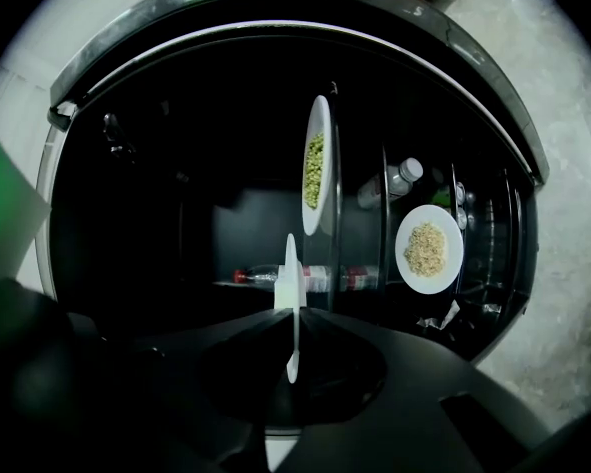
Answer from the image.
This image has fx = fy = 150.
Input: What's the range from the camera to pixel <220, 266> in mm? Tell me briefly.
Output: In camera coordinates, pixel <220, 266> has a depth of 368 millimeters.
Input: What's the range from the camera to pixel <383, 243> in mm? Tell me briefly.
Output: In camera coordinates, pixel <383, 243> has a depth of 155 millimeters.
Input: What's the range from the camera to pixel <415, 211> in mm? Tell me briefly.
Output: In camera coordinates, pixel <415, 211> has a depth of 237 millimeters.
Input: What's the range from the camera to pixel <234, 249> in mm? Tell me briefly.
Output: In camera coordinates, pixel <234, 249> has a depth of 370 millimeters.
Input: What's the range from the camera to pixel <337, 238> in mm? Tell me briefly.
Output: In camera coordinates, pixel <337, 238> has a depth of 117 millimeters.
Input: What's the range from the camera to pixel <359, 228> in mm? Tell me briefly.
Output: In camera coordinates, pixel <359, 228> has a depth of 379 millimeters.
